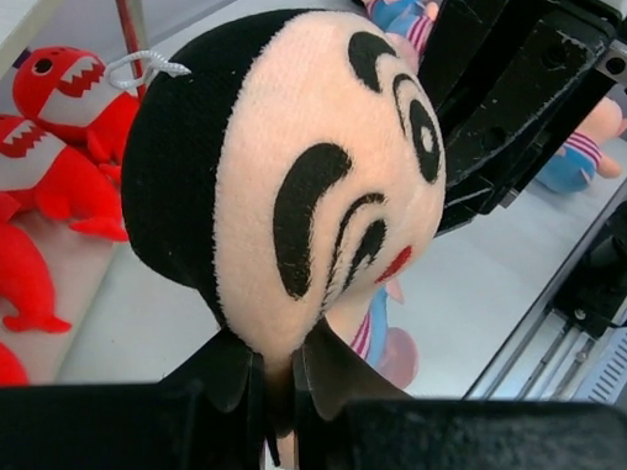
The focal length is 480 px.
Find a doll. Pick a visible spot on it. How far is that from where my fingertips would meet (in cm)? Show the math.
Where the fingertips would meet: pixel (279, 300), depth ≈ 14.9 cm
Doll: pixel (579, 160), depth ≈ 66.0 cm
Forward = object depth - fingertip depth = 66.0 - 14.9 = 51.1 cm
Right of the fingertips ≈ 41.8 cm
Down from the fingertips ≈ -12.7 cm
Distance = √(forward² + right² + down²) = √(51.1² + 41.8² + (-12.7)²) = 67.2 cm
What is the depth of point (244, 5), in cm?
89.0
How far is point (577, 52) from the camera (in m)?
0.157
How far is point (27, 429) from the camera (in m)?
0.032
